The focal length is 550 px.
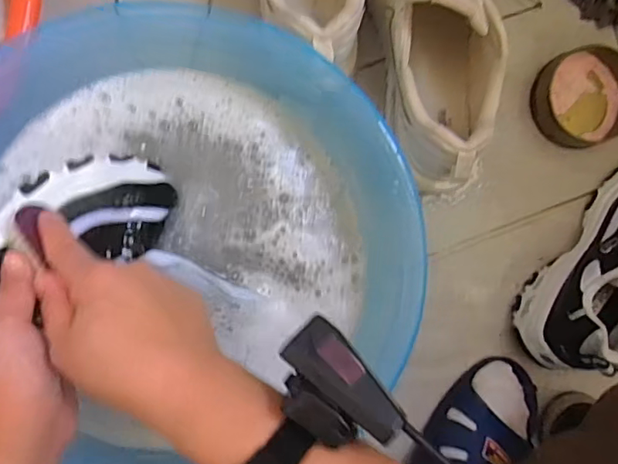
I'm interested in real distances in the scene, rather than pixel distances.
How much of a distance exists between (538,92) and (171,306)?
42.6 cm

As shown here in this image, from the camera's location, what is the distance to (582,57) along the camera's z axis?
1.839ft

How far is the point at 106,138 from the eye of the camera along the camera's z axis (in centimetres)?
46.6

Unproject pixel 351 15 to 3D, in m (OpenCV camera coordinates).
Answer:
(0.034, -0.172, 0.438)

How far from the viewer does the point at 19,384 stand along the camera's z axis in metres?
0.32

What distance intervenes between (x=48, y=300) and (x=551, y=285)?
17.03 inches

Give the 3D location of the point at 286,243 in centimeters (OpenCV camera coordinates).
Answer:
(-2.0, 1.0, 48.8)

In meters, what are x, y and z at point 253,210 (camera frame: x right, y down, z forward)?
(-0.048, -0.018, 0.481)

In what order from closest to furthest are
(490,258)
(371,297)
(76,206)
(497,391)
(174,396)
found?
1. (174,396)
2. (76,206)
3. (371,297)
4. (497,391)
5. (490,258)

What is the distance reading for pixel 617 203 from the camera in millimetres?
530

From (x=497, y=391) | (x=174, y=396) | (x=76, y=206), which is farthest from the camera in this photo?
(x=497, y=391)

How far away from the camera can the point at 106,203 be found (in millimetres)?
425

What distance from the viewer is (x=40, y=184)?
1.316 ft

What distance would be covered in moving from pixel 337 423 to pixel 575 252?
36.7cm

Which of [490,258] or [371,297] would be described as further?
[490,258]

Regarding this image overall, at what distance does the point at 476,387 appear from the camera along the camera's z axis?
526 mm

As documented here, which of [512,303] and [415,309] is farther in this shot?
[512,303]

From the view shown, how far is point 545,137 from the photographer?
21.68 inches

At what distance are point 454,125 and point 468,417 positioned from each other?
11.00 inches

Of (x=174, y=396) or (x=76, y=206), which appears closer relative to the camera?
(x=174, y=396)

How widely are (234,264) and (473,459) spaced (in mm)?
279

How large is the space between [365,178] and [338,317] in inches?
4.99

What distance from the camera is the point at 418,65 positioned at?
1.848 feet
